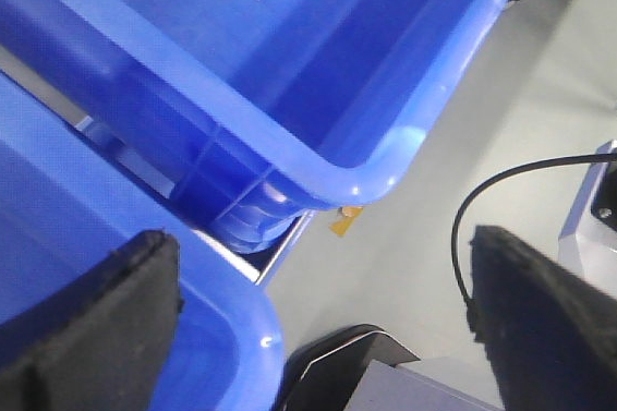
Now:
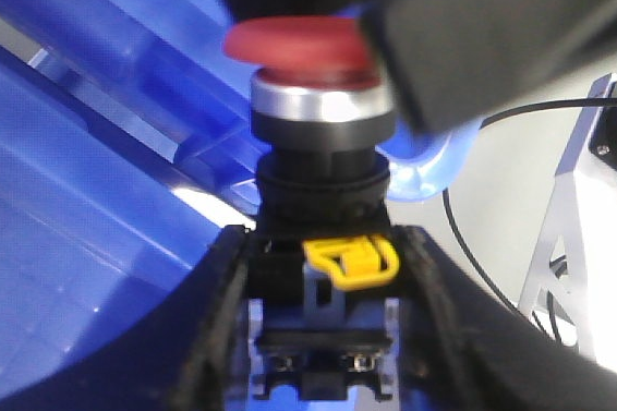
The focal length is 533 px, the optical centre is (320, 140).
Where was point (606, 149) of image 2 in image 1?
[608, 212]
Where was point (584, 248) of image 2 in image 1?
hidden
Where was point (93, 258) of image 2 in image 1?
hidden
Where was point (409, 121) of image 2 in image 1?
moved
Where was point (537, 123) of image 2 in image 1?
hidden
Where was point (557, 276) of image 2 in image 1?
hidden
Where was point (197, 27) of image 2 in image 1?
[164, 49]
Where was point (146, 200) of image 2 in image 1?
[100, 181]
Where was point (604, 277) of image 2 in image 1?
out of view
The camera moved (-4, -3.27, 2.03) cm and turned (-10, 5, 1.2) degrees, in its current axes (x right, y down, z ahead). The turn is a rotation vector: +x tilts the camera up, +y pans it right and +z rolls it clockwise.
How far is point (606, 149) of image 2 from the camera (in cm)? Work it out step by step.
In image 1: (608, 212)
Lens distortion: small
Without the rotation = (608, 212) rotated by (10, -5, -1.2) degrees = (549, 112)
Parallax in x = 549 - 606 = -57 px
Pixels from centre = 549 - 320 = 229 px
Depth = (focal length · move right - pixels from centre · move ahead) / parallax = (533 · (-4) - 229 · 2.03) / (-57) = (-2132 - 464.87) / (-57) = -2596.87 / (-57) = 45.6 cm
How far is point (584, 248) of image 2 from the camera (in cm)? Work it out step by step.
In image 1: hidden, so can't triangulate
Estimated depth ≈ 46.8 cm
